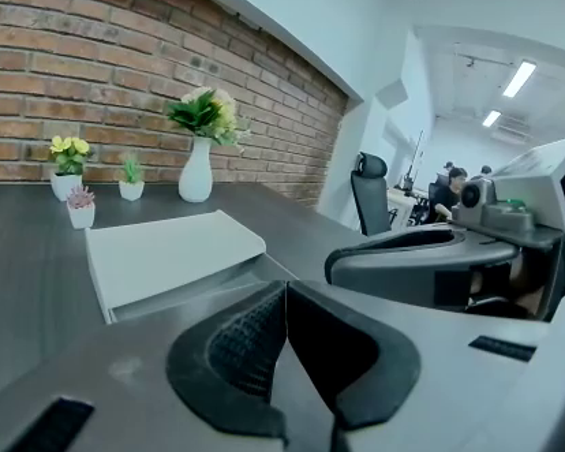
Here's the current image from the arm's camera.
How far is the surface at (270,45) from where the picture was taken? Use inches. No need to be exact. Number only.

26

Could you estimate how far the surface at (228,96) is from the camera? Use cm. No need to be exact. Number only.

51

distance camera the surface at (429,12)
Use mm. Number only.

786

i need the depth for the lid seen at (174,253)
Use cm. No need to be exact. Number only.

27

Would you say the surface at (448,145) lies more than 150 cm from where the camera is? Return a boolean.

true

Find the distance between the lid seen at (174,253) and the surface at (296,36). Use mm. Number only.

876

